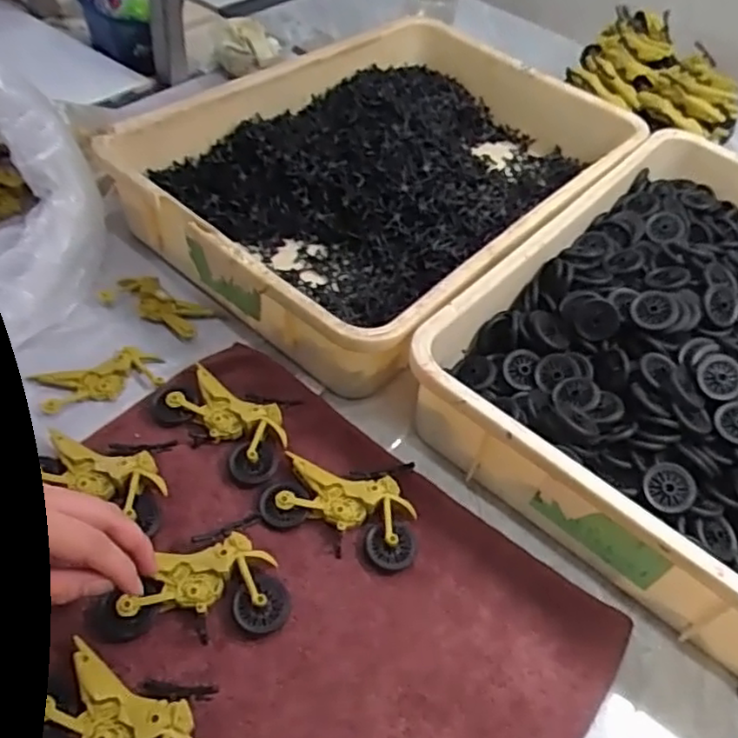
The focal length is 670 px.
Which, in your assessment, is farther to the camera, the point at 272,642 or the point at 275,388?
the point at 275,388

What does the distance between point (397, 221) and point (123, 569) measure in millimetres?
439

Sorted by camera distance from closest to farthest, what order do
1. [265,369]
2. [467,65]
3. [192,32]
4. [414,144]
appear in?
[265,369], [414,144], [467,65], [192,32]

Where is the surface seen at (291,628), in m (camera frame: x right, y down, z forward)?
(-0.051, 0.172, 0.446)

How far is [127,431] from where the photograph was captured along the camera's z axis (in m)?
0.53

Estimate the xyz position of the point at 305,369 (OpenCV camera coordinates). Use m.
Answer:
(-0.056, 0.001, 0.592)

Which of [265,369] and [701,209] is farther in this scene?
[701,209]

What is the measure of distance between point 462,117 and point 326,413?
19.59 inches

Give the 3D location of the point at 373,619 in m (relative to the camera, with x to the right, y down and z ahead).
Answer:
(0.003, 0.169, 0.454)

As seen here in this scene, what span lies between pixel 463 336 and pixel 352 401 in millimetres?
110

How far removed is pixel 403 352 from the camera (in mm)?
567

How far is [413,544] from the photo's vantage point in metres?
0.48

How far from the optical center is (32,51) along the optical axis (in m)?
0.90

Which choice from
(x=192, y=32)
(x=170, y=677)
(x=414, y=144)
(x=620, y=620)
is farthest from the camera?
(x=192, y=32)

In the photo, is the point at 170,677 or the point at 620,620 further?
the point at 620,620

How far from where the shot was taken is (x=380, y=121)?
739 millimetres

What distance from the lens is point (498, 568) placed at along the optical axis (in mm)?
493

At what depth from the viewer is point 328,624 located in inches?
17.67

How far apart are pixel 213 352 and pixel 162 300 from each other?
7.4 centimetres

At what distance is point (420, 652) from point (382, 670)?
0.03 m

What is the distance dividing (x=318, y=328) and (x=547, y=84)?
51.4 centimetres

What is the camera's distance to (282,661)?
17.01 inches

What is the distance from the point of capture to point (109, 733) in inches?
15.02
